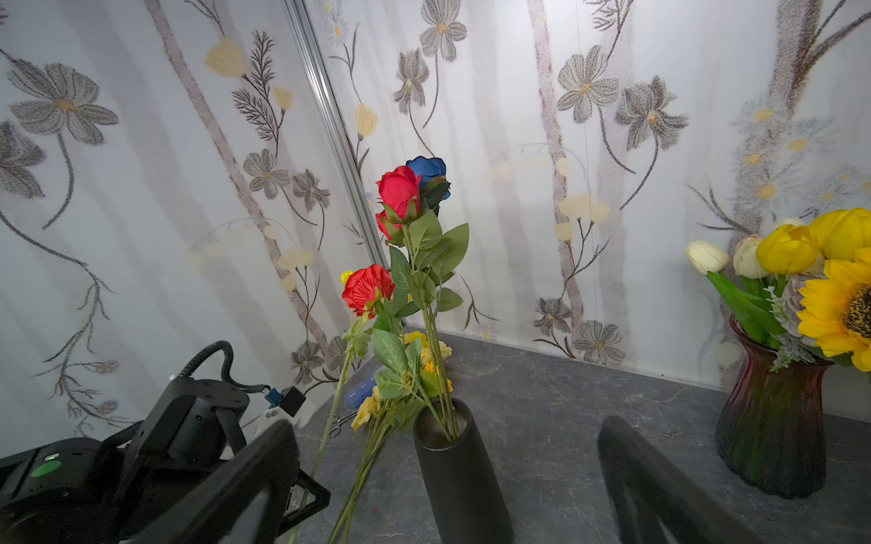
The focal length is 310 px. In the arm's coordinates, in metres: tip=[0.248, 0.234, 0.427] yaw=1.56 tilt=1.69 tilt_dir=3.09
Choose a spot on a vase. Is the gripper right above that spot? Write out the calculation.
Vase: pixel (470, 512)
Going straight down, the gripper lands: below the picture
Gap right in the picture: about -0.046 m
Gap up in the picture: about 0.171 m
Picture right, in the arm's axes = (cos(yaw), sin(yaw)) = (cos(1.56), sin(1.56)) = (0.011, 1.000)
Picture up, in the arm's axes = (-sin(yaw), cos(yaw)) = (-1.000, 0.011)
Move = gap right * picture right + gap up * picture up = -0.046 * (0.011, 1.000) + 0.171 * (-1.000, 0.011) = (-0.172, -0.044) m
New position = tip + move = (0.248, 0.234) + (-0.172, -0.044) = (0.076, 0.190) m
Distance to move = sqrt((-0.172)^2 + (-0.044)^2) = 0.178 m
Lined up (within 0.02 m)? 0.178 >= 0.02, so no
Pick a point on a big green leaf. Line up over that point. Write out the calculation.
Big green leaf: pixel (385, 341)
Going straight down, the gripper lands: below the picture
Gap right in the picture: about -0.108 m
Gap up in the picture: about 0.271 m
Picture right, in the arm's axes = (cos(yaw), sin(yaw)) = (cos(1.56), sin(1.56)) = (0.011, 1.000)
Picture up, in the arm's axes = (-sin(yaw), cos(yaw)) = (-1.000, 0.011)
Move = gap right * picture right + gap up * picture up = -0.108 * (0.011, 1.000) + 0.271 * (-1.000, 0.011) = (-0.272, -0.105) m
New position = tip + move = (0.248, 0.234) + (-0.272, -0.105) = (-0.024, 0.129) m
Distance to move = sqrt((-0.272)^2 + (-0.105)^2) = 0.292 m
Lined up already (within 0.02 m)? 0.292 >= 0.02, so no
